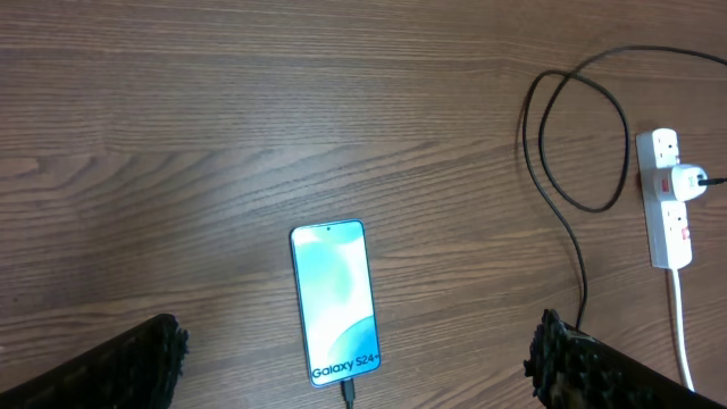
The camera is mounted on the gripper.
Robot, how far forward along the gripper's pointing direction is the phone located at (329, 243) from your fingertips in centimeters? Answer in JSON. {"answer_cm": 24.4}
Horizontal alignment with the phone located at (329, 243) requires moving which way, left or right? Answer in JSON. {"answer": "left"}
